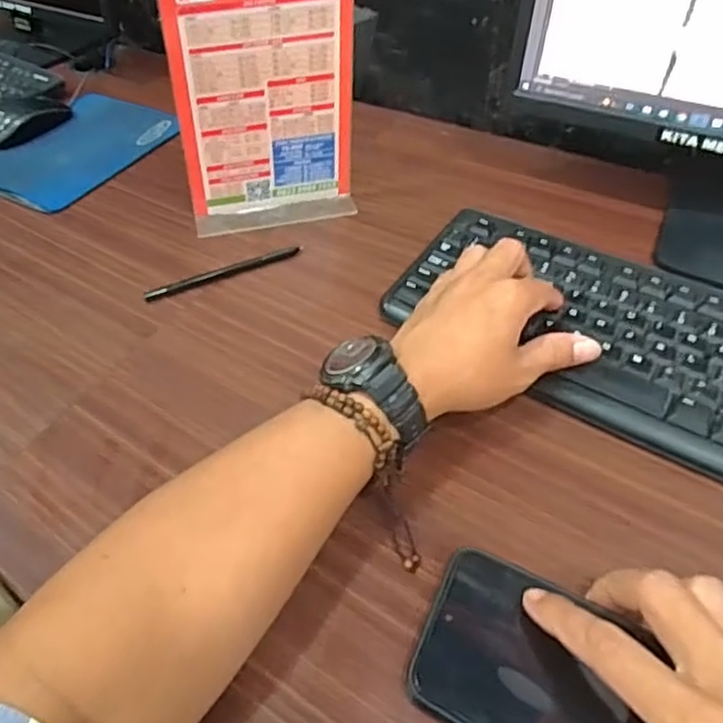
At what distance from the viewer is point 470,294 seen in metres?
0.391

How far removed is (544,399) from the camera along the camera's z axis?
432 millimetres

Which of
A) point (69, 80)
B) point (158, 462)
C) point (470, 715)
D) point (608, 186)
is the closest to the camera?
point (470, 715)

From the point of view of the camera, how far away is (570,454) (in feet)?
1.347

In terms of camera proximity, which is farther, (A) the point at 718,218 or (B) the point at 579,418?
(A) the point at 718,218

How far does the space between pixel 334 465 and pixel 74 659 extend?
0.142m

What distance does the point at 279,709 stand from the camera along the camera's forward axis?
0.318 m

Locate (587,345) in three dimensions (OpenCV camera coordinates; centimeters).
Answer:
(13.9, -1.4, 42.2)

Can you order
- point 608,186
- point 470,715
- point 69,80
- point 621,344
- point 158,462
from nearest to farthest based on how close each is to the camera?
point 470,715 → point 158,462 → point 621,344 → point 608,186 → point 69,80

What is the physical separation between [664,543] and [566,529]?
0.048m

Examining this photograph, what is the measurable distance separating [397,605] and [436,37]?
58.2 cm

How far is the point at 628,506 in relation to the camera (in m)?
0.390

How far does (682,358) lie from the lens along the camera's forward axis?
1.452 feet

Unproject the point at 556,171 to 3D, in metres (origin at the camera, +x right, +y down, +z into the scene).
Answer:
(0.188, -0.192, 0.628)

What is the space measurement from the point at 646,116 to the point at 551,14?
0.111 meters

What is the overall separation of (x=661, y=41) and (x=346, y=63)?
0.236 meters

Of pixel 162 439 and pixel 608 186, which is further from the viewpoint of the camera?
pixel 608 186

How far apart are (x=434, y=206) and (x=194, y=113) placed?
0.236 metres

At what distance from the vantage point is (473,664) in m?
0.326

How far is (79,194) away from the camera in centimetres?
58.5

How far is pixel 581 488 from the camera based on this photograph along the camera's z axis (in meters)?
0.398

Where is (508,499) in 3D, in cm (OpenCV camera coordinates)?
(8.2, 7.6, 39.7)

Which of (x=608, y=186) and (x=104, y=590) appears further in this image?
(x=608, y=186)
